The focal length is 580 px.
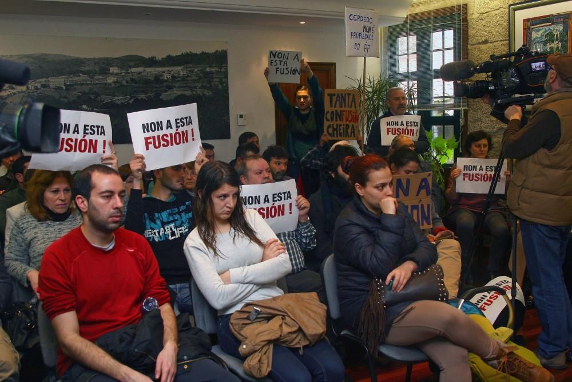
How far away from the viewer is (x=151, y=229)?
3139mm

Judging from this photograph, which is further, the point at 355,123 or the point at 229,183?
the point at 355,123

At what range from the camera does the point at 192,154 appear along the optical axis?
11.7 ft

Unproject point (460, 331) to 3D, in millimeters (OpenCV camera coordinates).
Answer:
(798, 642, 2656)

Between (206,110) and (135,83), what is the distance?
0.90 m

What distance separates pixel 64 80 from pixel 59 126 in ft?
17.2

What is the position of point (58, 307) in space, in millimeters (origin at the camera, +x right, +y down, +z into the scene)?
(-885, 453, 2250)

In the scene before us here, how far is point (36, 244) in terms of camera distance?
3.16 metres

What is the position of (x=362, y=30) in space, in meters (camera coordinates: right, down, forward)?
(0.67, -1.41, 5.09)

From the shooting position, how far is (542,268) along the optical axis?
3.46 metres

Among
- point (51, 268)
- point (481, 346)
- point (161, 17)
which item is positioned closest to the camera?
point (51, 268)

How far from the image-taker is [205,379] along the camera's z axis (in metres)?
2.33

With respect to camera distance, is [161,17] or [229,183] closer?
[229,183]

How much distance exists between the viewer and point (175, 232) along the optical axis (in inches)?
125

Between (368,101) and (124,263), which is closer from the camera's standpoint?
(124,263)

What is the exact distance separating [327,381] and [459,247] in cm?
164

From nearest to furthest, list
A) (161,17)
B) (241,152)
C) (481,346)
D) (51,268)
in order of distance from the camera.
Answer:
(51,268) → (481,346) → (241,152) → (161,17)

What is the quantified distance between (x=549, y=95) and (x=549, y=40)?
9.92ft

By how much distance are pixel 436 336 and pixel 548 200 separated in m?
1.23

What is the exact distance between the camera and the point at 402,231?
2789 mm

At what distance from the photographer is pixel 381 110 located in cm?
770

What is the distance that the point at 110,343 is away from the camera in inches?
89.0

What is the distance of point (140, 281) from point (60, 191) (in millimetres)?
1053
